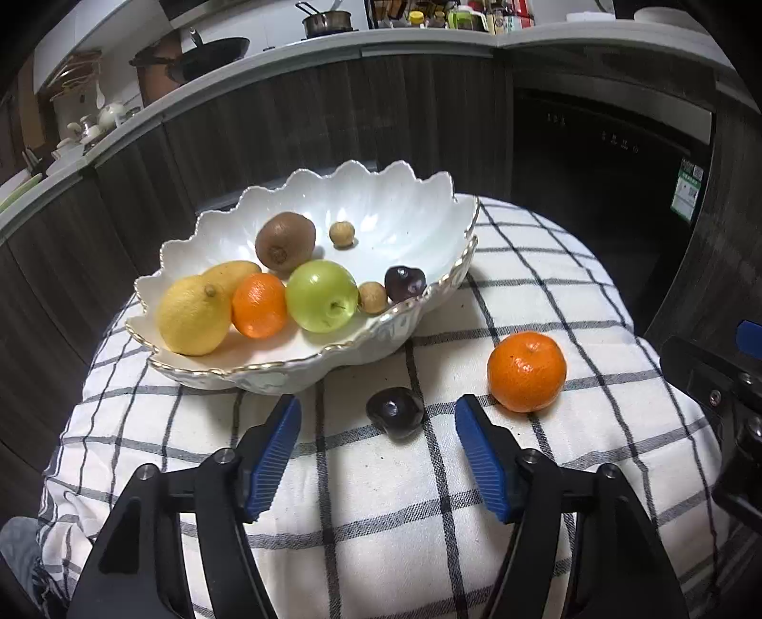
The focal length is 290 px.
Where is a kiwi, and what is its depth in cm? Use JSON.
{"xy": [284, 244], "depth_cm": 23.3}
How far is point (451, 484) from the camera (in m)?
0.129
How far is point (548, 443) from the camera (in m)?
0.132
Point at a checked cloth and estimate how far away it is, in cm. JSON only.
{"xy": [371, 527], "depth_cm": 11.8}
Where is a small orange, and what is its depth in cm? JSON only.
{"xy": [527, 364], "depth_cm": 13.4}
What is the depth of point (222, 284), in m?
0.216
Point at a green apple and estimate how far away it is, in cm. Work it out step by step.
Position in the image: (321, 291)
Opposite edges: (321, 260), (321, 333)
Size in pixels = 333 - 260 = 73 px
True size ~ 4.7 cm
Distance = focal length * true size / size in pixels = 290 * 4.7 / 73 = 18.7 cm
